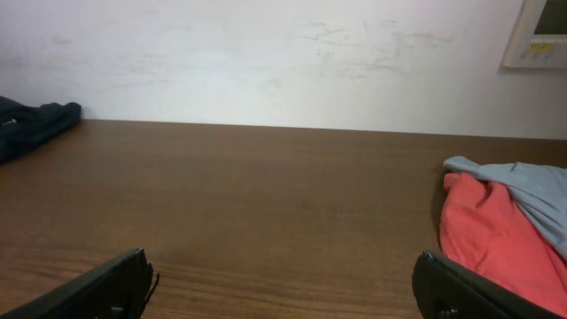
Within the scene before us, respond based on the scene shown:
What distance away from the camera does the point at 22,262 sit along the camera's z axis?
0.309m

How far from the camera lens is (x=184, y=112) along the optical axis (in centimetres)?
64.2

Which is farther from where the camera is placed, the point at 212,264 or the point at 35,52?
the point at 35,52

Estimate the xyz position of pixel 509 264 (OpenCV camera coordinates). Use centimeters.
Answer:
(22.7, 10.5, 28.2)

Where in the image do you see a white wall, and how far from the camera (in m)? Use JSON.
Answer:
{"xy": [265, 53], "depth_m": 0.565}

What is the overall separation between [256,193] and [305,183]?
7.7 centimetres

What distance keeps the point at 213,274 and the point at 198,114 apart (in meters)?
0.424

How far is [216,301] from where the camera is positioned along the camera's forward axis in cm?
26.9

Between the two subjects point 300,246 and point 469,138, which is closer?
point 300,246

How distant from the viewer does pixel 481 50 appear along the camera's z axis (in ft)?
1.699

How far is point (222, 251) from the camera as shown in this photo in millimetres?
323

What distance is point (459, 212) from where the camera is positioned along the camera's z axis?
1.121ft

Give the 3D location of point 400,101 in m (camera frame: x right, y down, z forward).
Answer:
(0.242, -0.115, 0.578)

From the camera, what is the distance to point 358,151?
1.749 feet

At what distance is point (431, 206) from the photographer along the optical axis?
38.9cm

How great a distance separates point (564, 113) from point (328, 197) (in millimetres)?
522

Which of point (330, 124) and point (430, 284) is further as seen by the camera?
point (330, 124)

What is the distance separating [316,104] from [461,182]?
310 millimetres
